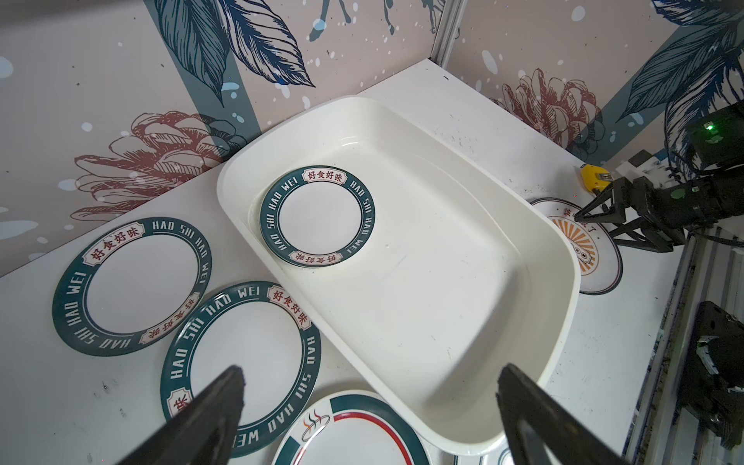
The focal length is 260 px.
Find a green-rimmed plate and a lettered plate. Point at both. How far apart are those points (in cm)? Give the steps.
Green-rimmed plate: pixel (319, 205), depth ≈ 43.9 cm
Lettered plate: pixel (249, 328), depth ≈ 34.4 cm
Difference across the image ≈ 17.4 cm
Depth difference = 43.9 − 34.4 = 9.5 cm
Distance = √(difference across the image² + depth difference²) = √(17.4² + 9.5²) = 19.8 cm
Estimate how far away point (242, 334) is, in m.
0.34
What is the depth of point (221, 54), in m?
0.40
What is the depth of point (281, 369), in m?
0.33
